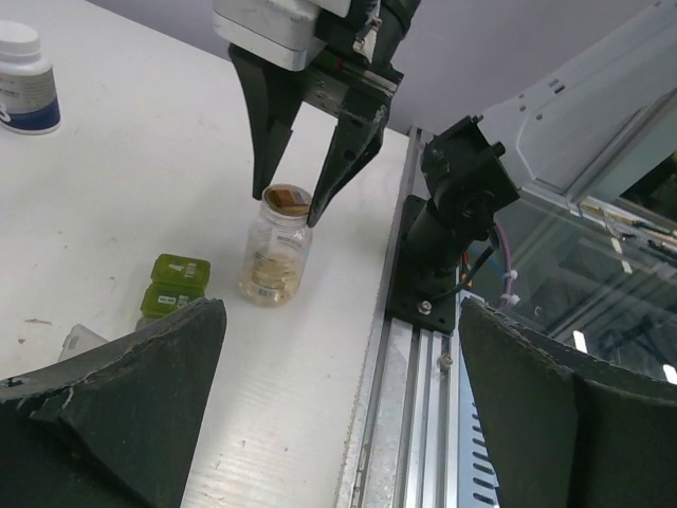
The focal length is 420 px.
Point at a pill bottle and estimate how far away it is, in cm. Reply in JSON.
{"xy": [29, 105], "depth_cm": 37.8}
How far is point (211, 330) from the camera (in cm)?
13.7
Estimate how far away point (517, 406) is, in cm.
9.8
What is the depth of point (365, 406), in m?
0.323
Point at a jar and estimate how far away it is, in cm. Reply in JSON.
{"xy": [280, 235], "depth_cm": 30.7}
